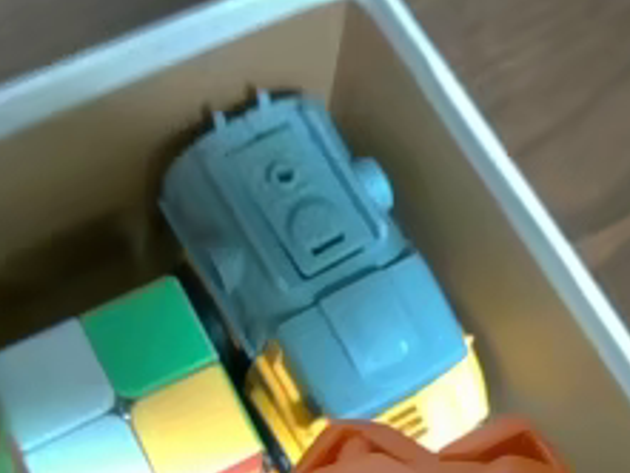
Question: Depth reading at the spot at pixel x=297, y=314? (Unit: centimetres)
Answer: 21.4

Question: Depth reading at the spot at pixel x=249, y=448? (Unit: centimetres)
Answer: 21.8

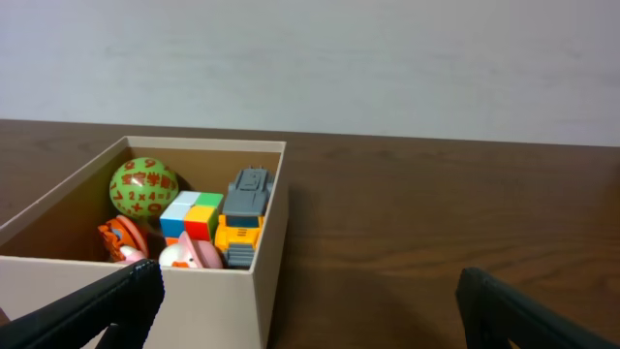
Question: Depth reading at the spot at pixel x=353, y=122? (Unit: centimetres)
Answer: 59.5

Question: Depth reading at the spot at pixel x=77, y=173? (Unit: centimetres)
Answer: 28.1

